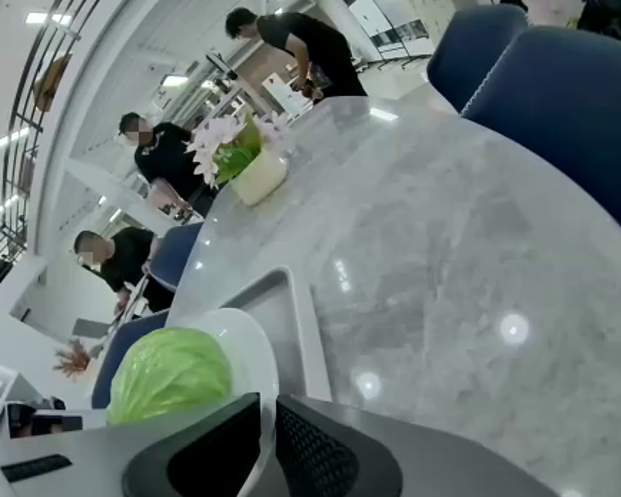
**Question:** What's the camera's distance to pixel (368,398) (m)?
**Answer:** 0.122 meters

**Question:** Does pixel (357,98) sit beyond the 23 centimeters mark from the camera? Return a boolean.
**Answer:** true

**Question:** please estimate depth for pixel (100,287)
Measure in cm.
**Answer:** 333.9 centimeters

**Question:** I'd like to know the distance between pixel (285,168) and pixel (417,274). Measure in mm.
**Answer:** 395 millimeters

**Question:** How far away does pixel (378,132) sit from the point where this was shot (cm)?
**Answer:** 35.2 centimeters

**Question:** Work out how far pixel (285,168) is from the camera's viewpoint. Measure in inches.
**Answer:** 18.9 inches

